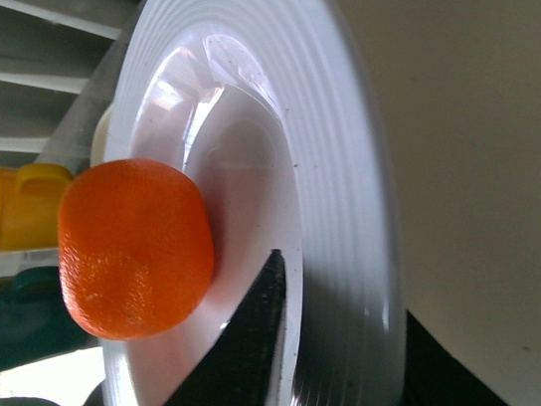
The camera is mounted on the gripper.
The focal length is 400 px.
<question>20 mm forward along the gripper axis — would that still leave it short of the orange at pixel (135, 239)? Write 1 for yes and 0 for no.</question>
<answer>1</answer>
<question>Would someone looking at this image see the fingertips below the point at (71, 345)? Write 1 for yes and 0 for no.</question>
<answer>0.</answer>
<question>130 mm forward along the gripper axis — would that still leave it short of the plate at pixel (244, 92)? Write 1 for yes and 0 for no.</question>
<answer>0</answer>
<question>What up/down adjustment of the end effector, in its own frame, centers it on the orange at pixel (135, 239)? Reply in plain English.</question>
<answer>The up/down move of the end effector in its own frame that lines it up with the orange at pixel (135, 239) is 0.9 in down.</answer>
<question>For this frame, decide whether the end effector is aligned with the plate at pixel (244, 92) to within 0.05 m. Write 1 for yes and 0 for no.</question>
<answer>1</answer>
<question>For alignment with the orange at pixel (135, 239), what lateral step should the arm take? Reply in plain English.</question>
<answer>The left/right displacement of the orange at pixel (135, 239) relative to the tool tip is 2.4 in left.</answer>
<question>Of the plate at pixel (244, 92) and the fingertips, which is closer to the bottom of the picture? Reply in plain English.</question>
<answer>The fingertips are nearer the bottom of the picture than the plate at pixel (244, 92).</answer>
